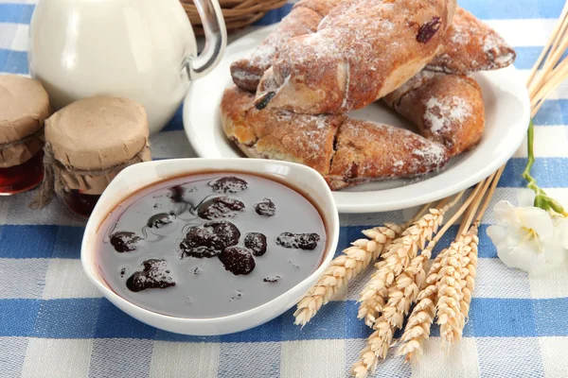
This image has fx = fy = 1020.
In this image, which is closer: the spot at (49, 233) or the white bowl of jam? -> the white bowl of jam
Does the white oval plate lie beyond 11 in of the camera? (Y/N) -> Y
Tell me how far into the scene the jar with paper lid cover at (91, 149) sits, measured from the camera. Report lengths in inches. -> 22.5 in
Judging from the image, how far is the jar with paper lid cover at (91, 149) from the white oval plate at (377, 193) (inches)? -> 6.6 in
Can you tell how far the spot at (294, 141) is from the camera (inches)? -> 24.5 in
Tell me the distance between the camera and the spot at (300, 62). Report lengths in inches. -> 24.3 in
